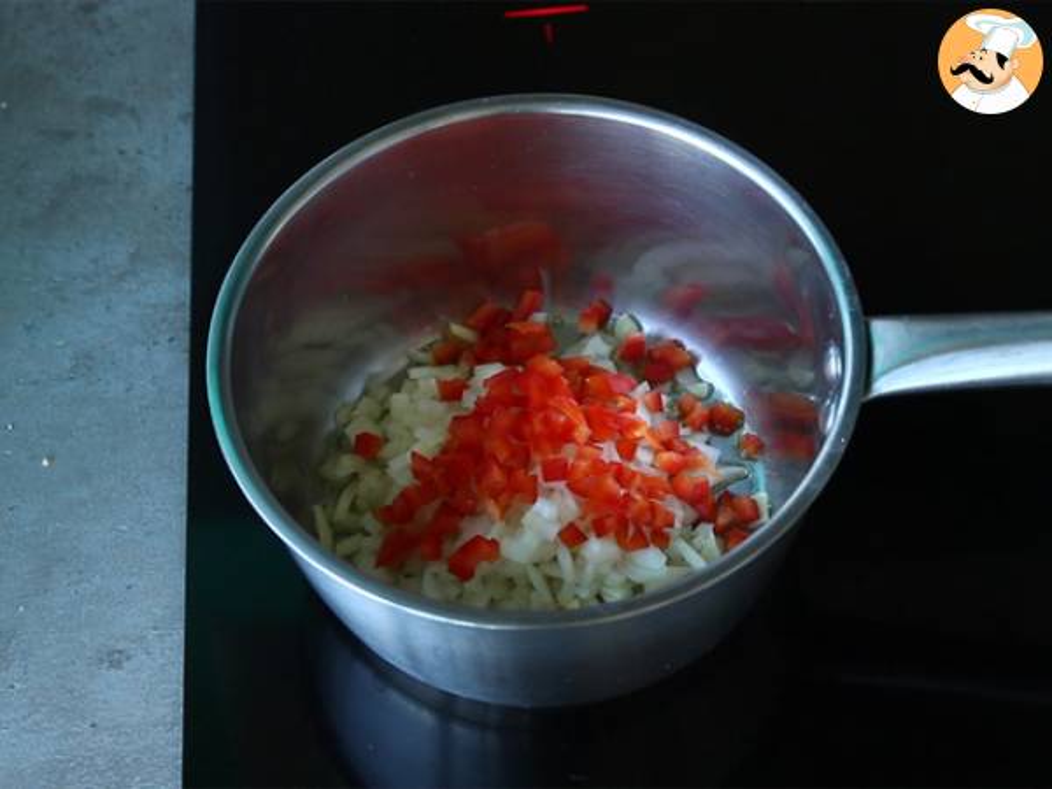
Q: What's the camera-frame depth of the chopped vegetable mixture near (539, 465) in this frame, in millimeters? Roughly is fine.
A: around 605 millimetres
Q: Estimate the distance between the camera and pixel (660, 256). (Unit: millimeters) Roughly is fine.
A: around 660 millimetres
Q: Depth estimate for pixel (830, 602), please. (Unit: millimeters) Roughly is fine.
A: around 601 millimetres
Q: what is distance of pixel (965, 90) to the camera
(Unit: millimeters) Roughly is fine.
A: around 697 millimetres
